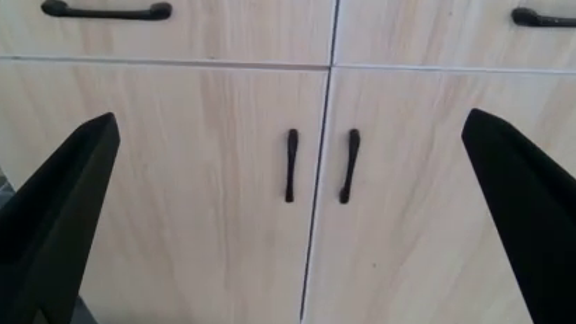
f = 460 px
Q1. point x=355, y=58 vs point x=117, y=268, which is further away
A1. Point x=117, y=268.

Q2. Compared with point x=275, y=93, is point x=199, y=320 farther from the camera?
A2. Yep.

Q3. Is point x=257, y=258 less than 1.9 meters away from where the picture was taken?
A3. Yep.

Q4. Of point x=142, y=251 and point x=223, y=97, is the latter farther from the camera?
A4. Nope.

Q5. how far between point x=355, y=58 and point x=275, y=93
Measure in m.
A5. 0.103 meters.

